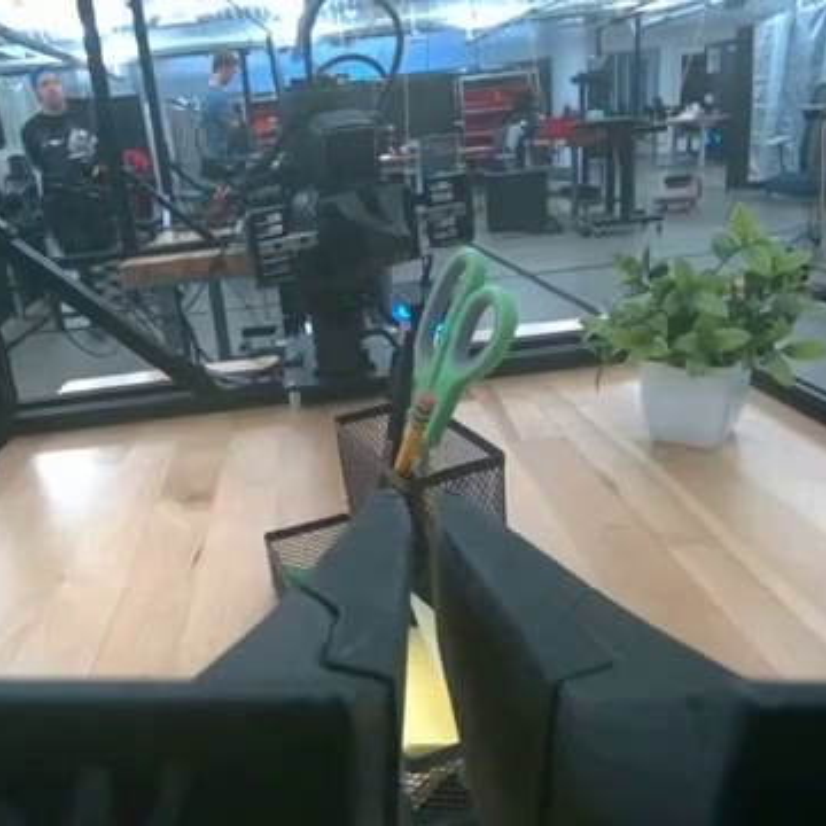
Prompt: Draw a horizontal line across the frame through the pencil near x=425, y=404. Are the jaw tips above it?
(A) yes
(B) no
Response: (B) no

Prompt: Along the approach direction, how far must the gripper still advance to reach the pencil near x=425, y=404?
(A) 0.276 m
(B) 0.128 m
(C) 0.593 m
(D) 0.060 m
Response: (A) 0.276 m

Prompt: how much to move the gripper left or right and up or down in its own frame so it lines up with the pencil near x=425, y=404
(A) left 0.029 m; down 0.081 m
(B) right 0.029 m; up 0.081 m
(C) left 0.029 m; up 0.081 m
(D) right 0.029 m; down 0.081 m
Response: (D) right 0.029 m; down 0.081 m

